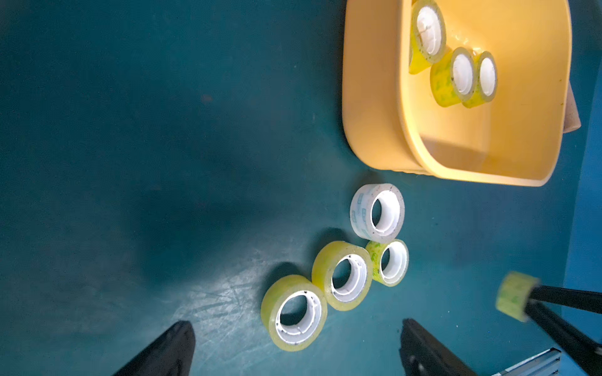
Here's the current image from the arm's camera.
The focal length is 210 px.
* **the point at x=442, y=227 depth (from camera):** 23.9 centimeters
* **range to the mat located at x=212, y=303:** 13.1 centimeters
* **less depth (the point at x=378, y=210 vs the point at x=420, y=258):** The point at x=378, y=210
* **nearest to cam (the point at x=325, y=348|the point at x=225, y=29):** The point at x=225, y=29
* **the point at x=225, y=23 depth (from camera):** 12.2 centimeters
